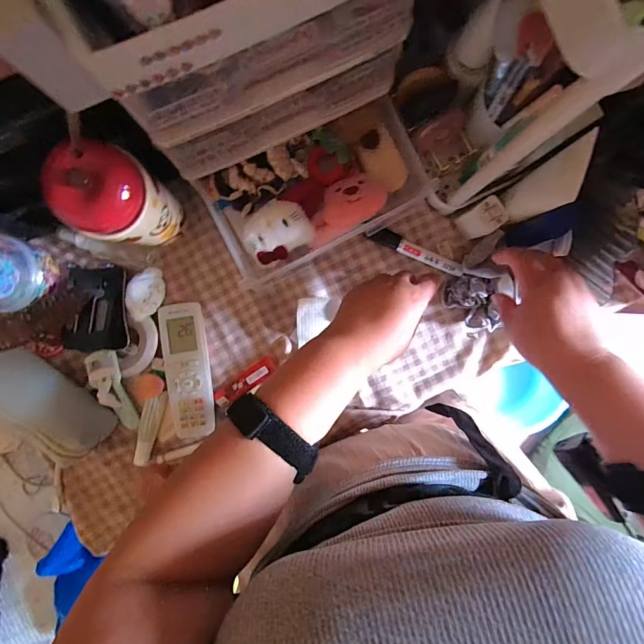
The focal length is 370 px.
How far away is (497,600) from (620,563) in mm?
62

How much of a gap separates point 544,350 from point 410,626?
0.810 ft

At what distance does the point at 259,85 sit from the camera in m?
0.300

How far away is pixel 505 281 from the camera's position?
40.2 centimetres

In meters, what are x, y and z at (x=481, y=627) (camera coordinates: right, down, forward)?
(0.065, 0.124, 0.150)

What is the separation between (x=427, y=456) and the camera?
31.4 cm

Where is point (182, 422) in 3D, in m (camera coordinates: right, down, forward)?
(-0.167, 0.120, 0.443)

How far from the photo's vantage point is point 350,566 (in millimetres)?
185

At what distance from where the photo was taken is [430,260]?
0.444m

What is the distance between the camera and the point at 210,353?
1.519ft

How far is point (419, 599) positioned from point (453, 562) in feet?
0.082

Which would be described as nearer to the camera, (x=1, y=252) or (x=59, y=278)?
(x=1, y=252)

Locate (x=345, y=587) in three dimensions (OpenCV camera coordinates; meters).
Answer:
(0.011, 0.124, 0.173)

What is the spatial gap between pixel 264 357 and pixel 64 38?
13.11 inches

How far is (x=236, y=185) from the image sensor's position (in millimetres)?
401

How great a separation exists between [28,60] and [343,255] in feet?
1.061

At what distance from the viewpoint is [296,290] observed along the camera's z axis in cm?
45.2

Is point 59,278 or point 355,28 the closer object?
point 355,28

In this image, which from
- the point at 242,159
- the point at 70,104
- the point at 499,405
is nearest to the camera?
the point at 70,104

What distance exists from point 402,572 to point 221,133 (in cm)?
35.7

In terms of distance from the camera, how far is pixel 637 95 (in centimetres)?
33.8

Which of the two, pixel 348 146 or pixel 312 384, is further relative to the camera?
pixel 348 146

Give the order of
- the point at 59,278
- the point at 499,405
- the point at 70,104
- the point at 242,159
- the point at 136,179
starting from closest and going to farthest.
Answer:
the point at 70,104 → the point at 136,179 → the point at 242,159 → the point at 59,278 → the point at 499,405
